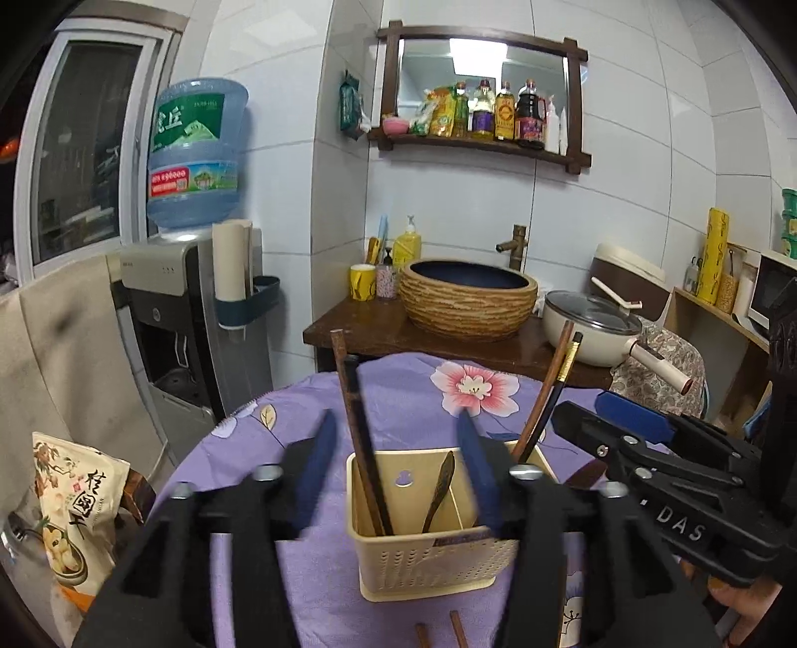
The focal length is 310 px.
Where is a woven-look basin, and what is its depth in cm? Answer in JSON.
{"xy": [461, 300], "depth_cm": 66.0}
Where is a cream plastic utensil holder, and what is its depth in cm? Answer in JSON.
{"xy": [452, 559], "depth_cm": 16.3}
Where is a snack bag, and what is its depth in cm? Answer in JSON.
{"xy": [441, 127], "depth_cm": 79.9}
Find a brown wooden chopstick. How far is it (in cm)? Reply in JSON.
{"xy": [566, 334], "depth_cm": 20.2}
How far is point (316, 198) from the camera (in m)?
0.701
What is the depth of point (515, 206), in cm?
92.8
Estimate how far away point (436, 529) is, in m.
0.211
